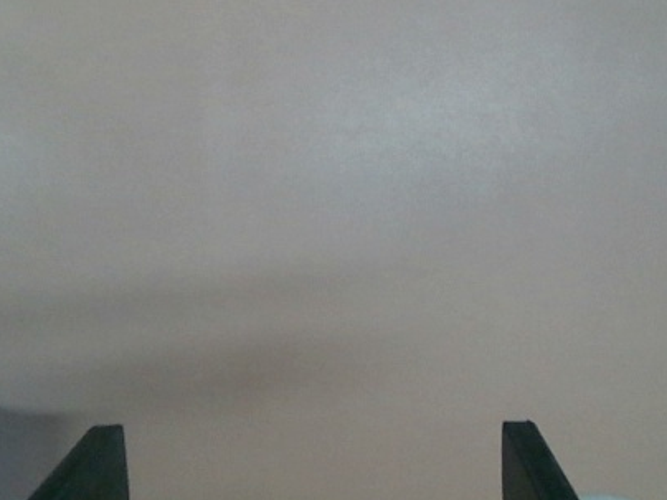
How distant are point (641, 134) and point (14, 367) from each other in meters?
0.699

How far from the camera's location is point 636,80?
2.096 feet

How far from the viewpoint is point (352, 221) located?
2.174 ft

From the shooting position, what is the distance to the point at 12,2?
64.4 cm

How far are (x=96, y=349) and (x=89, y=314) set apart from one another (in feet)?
0.122

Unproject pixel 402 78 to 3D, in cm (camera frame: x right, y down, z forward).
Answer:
(7.1, -17.7, 64.4)

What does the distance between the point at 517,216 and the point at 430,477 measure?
29.1 cm

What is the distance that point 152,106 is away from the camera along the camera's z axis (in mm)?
653

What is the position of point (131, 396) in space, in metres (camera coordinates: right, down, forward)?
(-0.211, 0.153, 0.689)

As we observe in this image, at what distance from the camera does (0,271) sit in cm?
67.7

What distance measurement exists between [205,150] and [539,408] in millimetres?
442

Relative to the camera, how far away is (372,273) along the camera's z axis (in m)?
0.668

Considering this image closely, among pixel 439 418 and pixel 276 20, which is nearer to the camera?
pixel 276 20

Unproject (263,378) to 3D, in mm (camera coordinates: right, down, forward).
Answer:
(-73, 134, 684)

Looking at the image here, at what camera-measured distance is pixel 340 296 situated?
26.46 inches

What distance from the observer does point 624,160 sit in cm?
64.9

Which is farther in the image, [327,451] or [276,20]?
[327,451]

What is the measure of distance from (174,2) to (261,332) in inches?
13.85

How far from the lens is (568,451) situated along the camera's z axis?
2.248 ft

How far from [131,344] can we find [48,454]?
14.8cm
